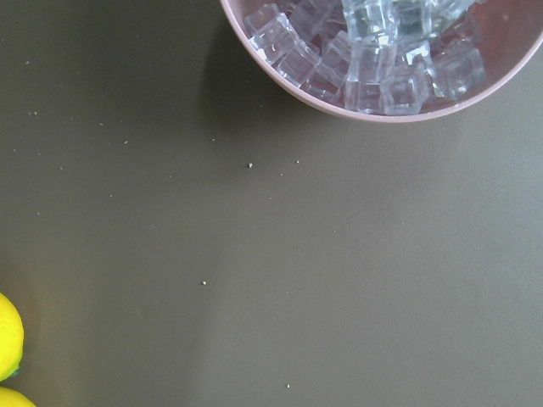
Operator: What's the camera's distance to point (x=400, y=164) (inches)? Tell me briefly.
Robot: Somewhere near 12.4 inches.
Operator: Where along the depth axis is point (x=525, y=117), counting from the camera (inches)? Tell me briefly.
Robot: Depth: 12.4 inches.
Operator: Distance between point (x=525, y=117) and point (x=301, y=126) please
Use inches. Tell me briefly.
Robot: The distance is about 7.1 inches.
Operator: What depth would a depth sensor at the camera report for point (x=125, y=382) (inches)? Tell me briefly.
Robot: Roughly 12.4 inches.
